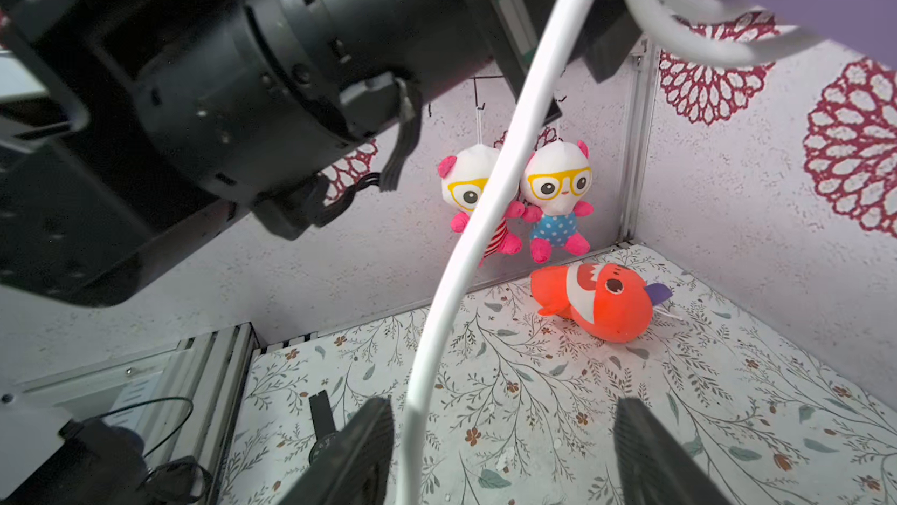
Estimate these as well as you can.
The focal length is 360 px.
1. Along the gripper's pointing direction, how far is the fingertip plane from the orange shark plush in centimetres? Use a full sentence.
Along the tool axis, the orange shark plush sits beyond the tool tip by 31.9 centimeters.
2. Is the orange shark plush located on the left relative to the gripper in this image? (yes/no)
no
